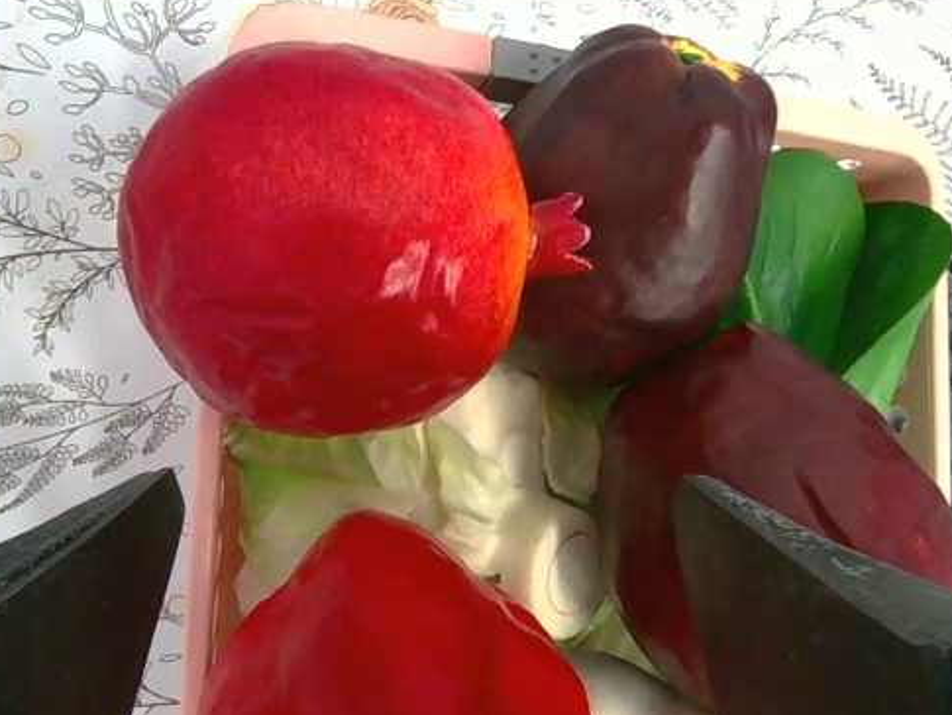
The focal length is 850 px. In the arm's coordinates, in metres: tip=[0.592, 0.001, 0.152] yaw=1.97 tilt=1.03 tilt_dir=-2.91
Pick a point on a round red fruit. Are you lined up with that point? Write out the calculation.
Round red fruit: at (326, 234)
Where the gripper would land if lowered vertically: (369, 498)
Error right in the picture ≈ -0.020 m
Error up in the picture ≈ 0.039 m
Picture right, in the arm's axes = (cos(yaw), sin(yaw)) = (cos(1.97), sin(1.97)) = (-0.389, 0.921)
Picture up, in the arm's axes = (-sin(yaw), cos(yaw)) = (-0.921, -0.389)
Move = error right × picture right + error up × picture up = -0.020 × (-0.389, 0.921) + 0.039 × (-0.921, -0.389) = (-0.028, -0.034) m
Goal = tip + move = (0.592, 0.001) + (-0.028, -0.034) = (0.564, -0.033) m
Distance to move = √((-0.028)² + (-0.034)²) = 0.044 m
Lined up (within 0.02 m)? 0.044 ≥ 0.02, so no
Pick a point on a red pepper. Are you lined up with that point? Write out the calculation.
Red pepper: at (385, 696)
Where the gripper would land if lowered vertically: (369, 498)
Error right in the picture ≈ -0.007 m
Error up in the picture ≈ -0.033 m
Picture right, in the arm's axes = (cos(yaw), sin(yaw)) = (cos(1.97), sin(1.97)) = (-0.389, 0.921)
Picture up, in the arm's axes = (-sin(yaw), cos(yaw)) = (-0.921, -0.389)
Move = error right × picture right + error up × picture up = -0.007 × (-0.389, 0.921) + (-0.033) × (-0.921, -0.389) = (0.033, 0.006) m
Goal = tip + move = (0.592, 0.001) + (0.033, 0.006) = (0.625, 0.007) m
Distance to move = √(0.033² + 0.006²) = 0.034 m
Lined up (within 0.02 m)? 0.034 ≥ 0.02, so no
